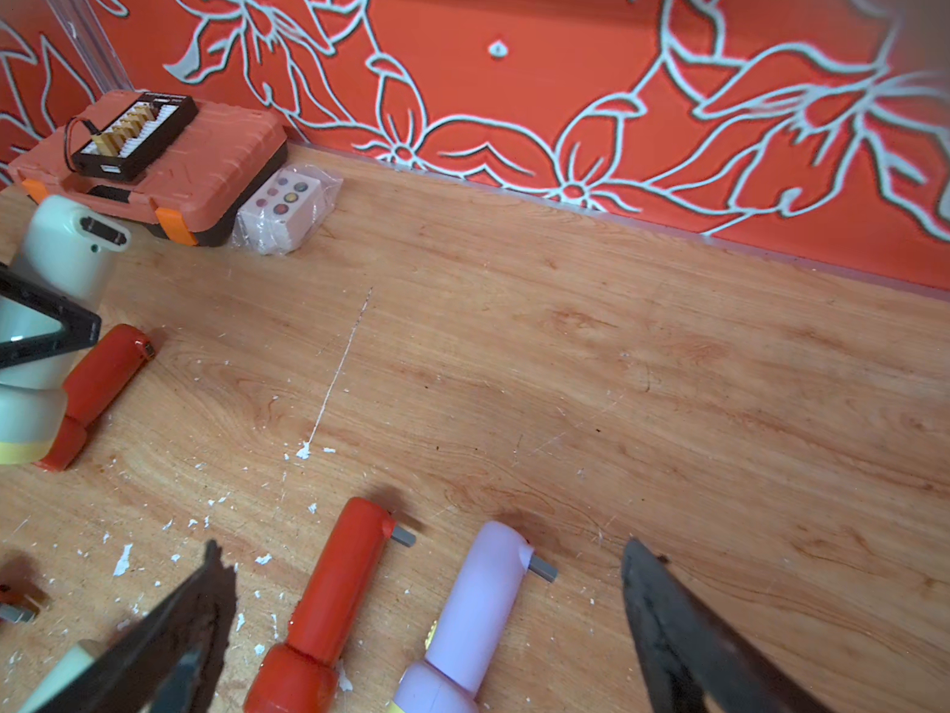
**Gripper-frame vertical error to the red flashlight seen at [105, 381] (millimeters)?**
Go 95 mm down.

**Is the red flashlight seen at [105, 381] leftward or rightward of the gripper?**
Left, as far as I can tell.

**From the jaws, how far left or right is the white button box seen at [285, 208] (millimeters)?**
About 160 mm to the left.

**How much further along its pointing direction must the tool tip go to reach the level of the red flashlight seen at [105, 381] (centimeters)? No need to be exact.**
Close to 24 cm.

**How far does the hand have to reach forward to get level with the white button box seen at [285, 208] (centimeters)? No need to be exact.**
It's 41 cm.

